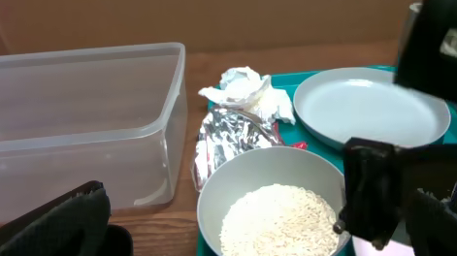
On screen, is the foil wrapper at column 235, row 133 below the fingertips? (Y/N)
N.

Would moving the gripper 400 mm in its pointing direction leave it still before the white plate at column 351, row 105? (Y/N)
N.

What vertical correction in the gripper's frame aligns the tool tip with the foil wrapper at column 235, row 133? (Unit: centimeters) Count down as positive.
+11.3

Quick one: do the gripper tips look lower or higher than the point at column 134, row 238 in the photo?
Higher.

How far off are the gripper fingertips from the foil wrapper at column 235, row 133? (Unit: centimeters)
23.1

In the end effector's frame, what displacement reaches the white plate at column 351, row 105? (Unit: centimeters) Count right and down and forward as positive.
+12.5, +13.8, +30.4

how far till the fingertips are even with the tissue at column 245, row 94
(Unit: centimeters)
27.3

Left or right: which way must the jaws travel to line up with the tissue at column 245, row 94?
left

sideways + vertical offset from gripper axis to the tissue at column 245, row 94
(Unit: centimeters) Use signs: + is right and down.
-1.7, +10.6

